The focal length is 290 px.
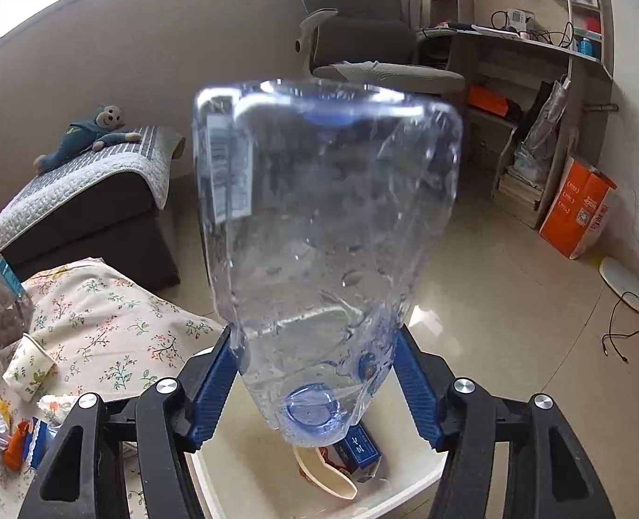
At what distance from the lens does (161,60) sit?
0.800 m

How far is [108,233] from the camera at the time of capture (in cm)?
54.3

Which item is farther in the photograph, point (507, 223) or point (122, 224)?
point (507, 223)

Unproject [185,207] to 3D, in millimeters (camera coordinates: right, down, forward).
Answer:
(-545, -211, 1073)

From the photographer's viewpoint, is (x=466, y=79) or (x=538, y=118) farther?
(x=466, y=79)

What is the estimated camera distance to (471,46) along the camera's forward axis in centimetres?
93.7

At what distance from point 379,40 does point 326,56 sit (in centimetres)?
24.8

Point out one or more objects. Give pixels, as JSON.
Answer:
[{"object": "white bin", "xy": [266, 500]}, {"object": "crushed clear plastic bottle", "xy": [322, 243]}, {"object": "small blue box", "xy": [360, 451]}]

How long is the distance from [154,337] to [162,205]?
41.0 cm

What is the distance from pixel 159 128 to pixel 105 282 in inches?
26.63

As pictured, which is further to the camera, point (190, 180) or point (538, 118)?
point (190, 180)

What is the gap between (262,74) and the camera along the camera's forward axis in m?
1.032

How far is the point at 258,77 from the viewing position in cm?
103.2

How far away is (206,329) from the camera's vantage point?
1.291 feet

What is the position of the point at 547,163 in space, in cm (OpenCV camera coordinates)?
(81.7, -34.1, 74.9)

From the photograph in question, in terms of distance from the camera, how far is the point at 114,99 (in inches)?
31.14

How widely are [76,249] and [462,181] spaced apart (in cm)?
145.6

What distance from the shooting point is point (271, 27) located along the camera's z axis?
91.1 cm
